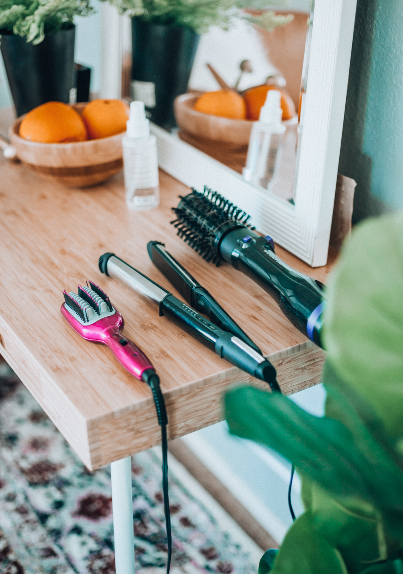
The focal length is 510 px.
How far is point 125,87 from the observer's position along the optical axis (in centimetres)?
98

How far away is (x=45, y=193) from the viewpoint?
832 mm

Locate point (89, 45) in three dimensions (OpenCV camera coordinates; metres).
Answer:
(-0.34, -0.73, 1.54)

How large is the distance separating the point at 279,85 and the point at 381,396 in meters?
0.55

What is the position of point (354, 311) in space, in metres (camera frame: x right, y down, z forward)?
(0.07, 0.01, 0.22)

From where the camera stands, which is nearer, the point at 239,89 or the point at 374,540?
the point at 374,540

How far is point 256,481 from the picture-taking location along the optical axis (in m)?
1.10

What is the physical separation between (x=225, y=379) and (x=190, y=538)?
68 cm

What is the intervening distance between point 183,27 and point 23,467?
38.1 inches

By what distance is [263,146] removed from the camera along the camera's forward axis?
0.73 m

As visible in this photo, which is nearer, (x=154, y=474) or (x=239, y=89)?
(x=239, y=89)

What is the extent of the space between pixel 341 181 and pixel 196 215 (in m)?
0.18

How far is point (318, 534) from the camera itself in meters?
0.31

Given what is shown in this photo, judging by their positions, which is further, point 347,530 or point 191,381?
point 191,381

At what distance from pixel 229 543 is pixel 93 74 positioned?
1383 mm

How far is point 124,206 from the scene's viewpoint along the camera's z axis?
31.2 inches

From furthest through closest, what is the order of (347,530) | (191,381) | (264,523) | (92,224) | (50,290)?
1. (264,523)
2. (92,224)
3. (50,290)
4. (191,381)
5. (347,530)

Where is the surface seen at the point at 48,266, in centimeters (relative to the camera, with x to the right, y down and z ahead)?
(-19, -3, 64)

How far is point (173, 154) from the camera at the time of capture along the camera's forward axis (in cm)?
86

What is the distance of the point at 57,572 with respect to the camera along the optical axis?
0.94 m

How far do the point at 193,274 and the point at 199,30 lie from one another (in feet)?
1.43

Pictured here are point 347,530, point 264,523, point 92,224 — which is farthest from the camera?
point 264,523

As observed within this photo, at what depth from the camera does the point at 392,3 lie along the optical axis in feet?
1.85
